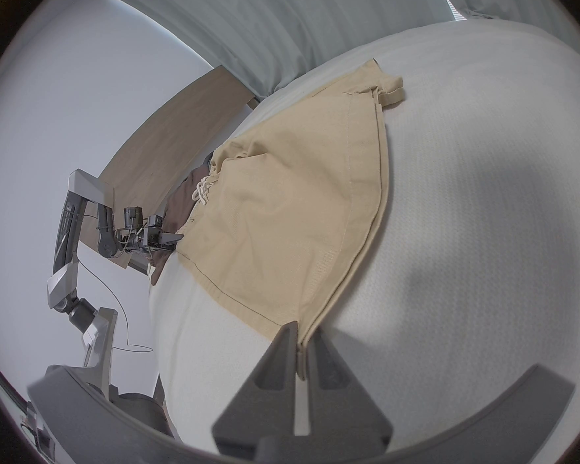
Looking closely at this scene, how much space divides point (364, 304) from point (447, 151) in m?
0.104

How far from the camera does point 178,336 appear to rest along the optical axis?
0.177 metres

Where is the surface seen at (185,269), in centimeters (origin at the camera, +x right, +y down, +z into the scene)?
(-18.1, 6.4, 26.8)

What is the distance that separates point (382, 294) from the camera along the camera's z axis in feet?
0.227

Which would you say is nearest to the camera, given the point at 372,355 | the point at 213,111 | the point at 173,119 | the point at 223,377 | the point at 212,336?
the point at 372,355

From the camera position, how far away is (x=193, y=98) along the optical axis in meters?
0.886

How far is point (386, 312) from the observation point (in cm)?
6.4

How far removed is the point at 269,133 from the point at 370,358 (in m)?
0.184

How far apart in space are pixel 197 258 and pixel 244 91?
144.6 centimetres

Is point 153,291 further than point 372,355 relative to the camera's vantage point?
Yes

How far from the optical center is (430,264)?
0.198ft

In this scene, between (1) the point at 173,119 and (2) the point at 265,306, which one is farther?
(1) the point at 173,119

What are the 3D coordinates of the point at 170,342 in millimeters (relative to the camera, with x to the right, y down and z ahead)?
(-171, 154, 187)

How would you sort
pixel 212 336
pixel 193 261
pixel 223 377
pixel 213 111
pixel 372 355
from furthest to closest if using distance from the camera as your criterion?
pixel 213 111 > pixel 193 261 > pixel 212 336 > pixel 223 377 > pixel 372 355

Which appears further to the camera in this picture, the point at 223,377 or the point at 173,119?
the point at 173,119

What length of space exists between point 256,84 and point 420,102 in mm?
1453

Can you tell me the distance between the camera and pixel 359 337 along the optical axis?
0.217 feet

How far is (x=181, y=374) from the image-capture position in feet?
0.447

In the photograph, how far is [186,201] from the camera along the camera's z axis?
1.561 feet

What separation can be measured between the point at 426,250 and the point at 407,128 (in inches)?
4.07

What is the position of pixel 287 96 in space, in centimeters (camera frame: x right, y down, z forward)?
(-1.6, -53.4, 56.8)

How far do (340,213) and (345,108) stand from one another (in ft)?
0.274

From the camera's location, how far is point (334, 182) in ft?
0.358
